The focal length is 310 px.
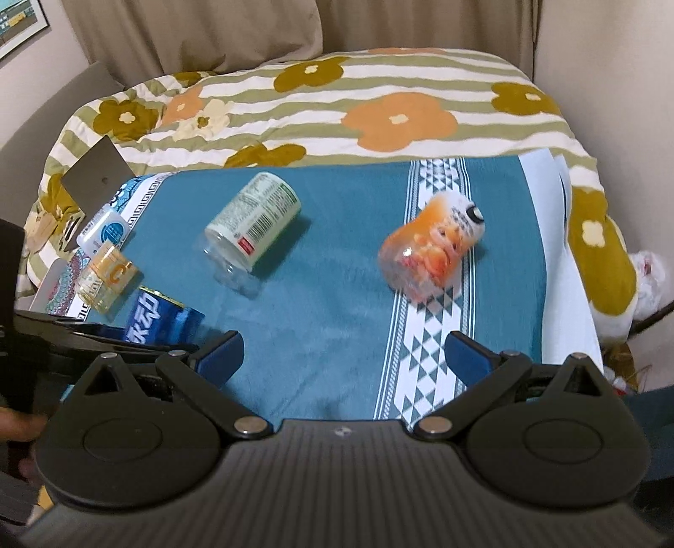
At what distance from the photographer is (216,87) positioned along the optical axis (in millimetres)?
1066

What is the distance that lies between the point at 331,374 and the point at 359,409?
0.036m

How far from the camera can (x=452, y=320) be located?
246mm

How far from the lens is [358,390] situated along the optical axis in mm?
229

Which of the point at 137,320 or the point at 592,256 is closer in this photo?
the point at 137,320

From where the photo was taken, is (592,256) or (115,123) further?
(115,123)

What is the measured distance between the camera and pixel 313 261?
0.306 m

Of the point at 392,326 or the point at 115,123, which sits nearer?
the point at 392,326

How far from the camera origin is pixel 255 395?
239 mm

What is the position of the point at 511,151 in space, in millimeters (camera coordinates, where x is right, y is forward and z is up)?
(359, 568, 227)

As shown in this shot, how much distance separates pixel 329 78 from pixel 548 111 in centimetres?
68.2

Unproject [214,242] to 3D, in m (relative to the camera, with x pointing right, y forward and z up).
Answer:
(-0.122, 0.285, 0.016)

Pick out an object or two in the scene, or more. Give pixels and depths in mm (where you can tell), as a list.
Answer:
- striped floral quilt [337, 93]: 855 mm
- orange-printed clear cup [434, 249]

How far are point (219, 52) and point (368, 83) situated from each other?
3.167ft

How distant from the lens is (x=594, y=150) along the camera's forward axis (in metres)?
0.673

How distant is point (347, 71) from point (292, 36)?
0.438 metres

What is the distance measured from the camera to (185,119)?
101.1cm

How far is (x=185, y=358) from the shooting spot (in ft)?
0.301
